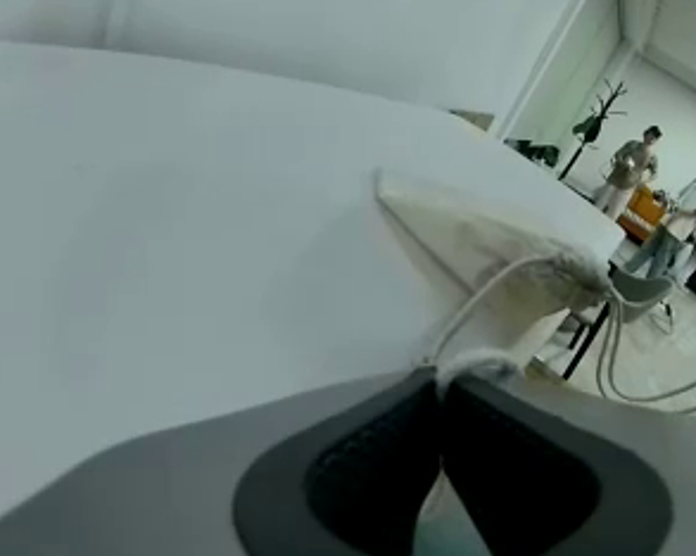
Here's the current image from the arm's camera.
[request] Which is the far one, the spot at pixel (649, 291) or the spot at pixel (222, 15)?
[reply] spot at pixel (649, 291)
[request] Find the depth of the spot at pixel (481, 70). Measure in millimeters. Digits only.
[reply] 1222
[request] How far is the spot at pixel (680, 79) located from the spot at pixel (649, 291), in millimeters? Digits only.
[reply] 4672
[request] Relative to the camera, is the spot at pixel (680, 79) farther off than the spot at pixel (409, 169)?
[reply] yep
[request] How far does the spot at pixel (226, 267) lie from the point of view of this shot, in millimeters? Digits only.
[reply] 244
